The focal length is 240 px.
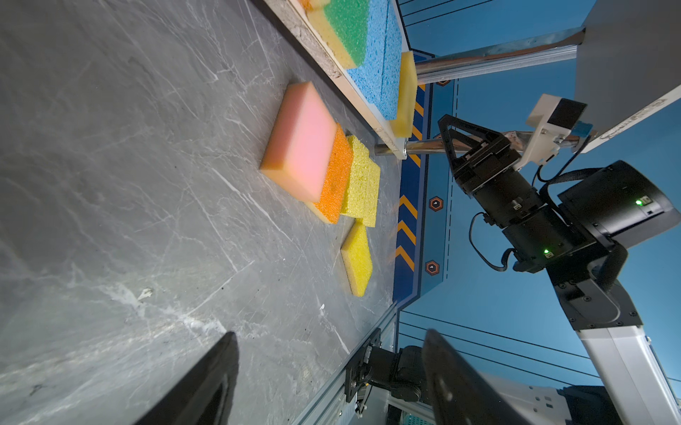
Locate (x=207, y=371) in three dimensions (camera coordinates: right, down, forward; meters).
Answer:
(-0.038, 0.046, 0.072)

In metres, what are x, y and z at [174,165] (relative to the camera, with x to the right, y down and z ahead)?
(-0.106, -0.027, 0.162)

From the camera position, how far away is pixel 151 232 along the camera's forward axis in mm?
153

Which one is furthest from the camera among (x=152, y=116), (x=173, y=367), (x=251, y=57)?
(x=251, y=57)

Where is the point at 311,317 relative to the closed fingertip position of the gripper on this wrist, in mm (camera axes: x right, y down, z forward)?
(-27, 91, 239)

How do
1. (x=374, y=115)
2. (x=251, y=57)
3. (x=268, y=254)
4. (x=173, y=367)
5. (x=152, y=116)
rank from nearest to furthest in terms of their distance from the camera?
(x=152, y=116), (x=173, y=367), (x=251, y=57), (x=268, y=254), (x=374, y=115)

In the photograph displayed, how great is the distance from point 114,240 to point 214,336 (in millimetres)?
106

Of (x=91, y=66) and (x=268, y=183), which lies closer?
(x=91, y=66)

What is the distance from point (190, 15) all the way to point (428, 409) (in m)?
1.02

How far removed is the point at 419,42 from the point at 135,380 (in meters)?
0.87

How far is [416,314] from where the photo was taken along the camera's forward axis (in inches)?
31.32

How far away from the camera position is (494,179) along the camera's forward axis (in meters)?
0.29

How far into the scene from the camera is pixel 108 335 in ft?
0.45

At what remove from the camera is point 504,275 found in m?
0.69

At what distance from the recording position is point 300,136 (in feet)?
0.77

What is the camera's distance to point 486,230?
72.0 centimetres

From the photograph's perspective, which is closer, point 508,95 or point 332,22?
point 332,22

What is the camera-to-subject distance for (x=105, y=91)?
12.7 centimetres

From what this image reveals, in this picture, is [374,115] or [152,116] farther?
[374,115]

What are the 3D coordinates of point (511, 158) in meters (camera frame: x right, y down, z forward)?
(0.208, -0.054, 0.274)

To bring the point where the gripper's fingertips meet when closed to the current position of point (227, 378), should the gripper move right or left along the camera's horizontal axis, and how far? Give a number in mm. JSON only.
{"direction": "left", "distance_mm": 35}

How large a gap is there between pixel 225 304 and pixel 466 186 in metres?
0.30

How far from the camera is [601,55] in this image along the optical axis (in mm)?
330

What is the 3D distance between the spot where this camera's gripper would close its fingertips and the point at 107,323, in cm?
13.4

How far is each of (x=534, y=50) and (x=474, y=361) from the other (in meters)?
0.75

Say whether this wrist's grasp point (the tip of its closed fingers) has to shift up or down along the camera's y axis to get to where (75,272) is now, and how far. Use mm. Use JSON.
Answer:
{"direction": "up", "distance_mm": 20}

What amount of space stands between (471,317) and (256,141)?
79.5 centimetres
